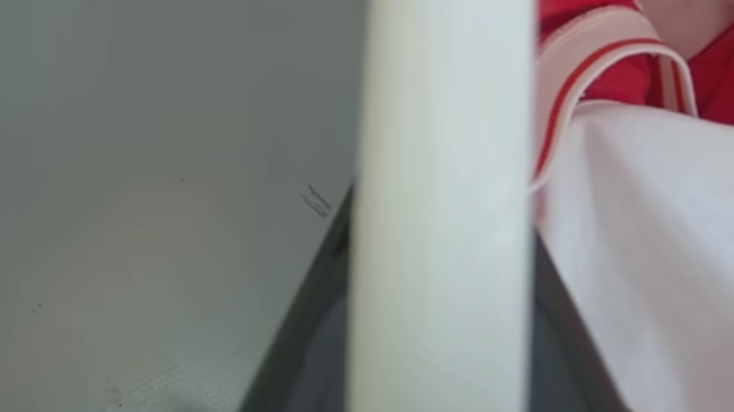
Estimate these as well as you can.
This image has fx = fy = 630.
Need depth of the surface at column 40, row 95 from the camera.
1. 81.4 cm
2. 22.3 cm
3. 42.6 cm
2. 22.3 cm
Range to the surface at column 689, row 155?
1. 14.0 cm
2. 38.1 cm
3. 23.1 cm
1. 14.0 cm
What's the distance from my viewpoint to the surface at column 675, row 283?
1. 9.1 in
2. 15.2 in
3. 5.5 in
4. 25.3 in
3. 5.5 in
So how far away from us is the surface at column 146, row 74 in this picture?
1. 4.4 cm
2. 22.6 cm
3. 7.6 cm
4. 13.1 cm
2. 22.6 cm
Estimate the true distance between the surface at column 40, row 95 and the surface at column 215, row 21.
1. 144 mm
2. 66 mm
2. 66 mm
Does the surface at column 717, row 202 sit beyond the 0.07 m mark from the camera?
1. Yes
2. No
1. Yes
